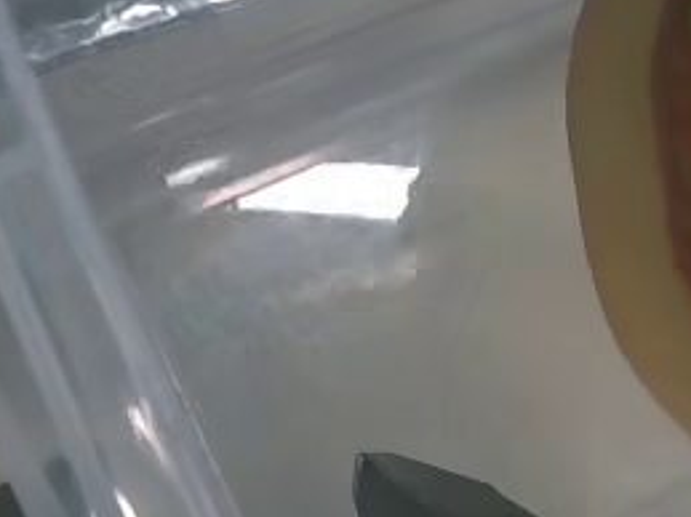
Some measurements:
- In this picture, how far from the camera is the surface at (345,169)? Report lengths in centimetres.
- roughly 18.1 cm
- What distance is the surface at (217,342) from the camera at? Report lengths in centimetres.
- roughly 16.5 cm
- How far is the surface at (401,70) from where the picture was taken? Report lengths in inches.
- roughly 7.4 in
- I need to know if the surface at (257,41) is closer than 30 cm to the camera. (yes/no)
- yes
